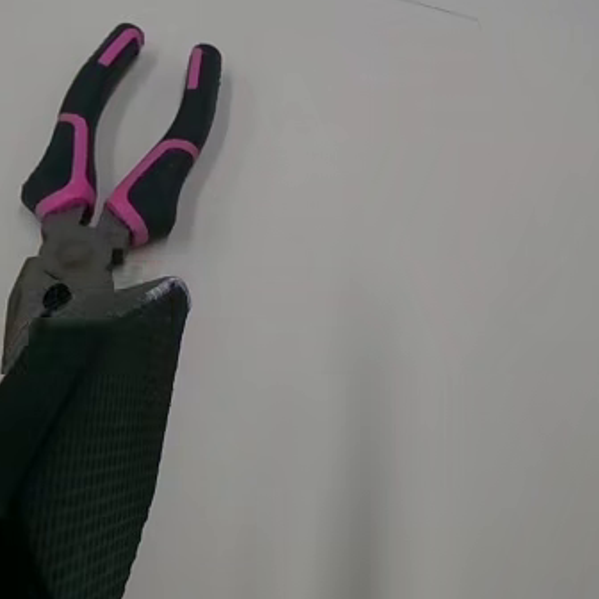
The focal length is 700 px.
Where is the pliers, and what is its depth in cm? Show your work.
Position in the image: (68, 275)
Opposite edges: (32, 173), (166, 236)
Apparent span = √((166 − 32)² + (236 − 173)²) = 148 px
Actual span ≈ 4.8 cm
Distance = focal length × actual span / apparent span = 700 × 4.8 / 148 = 22.7 cm
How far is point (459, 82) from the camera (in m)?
0.333
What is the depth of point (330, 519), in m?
0.199
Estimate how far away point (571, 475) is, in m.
0.226
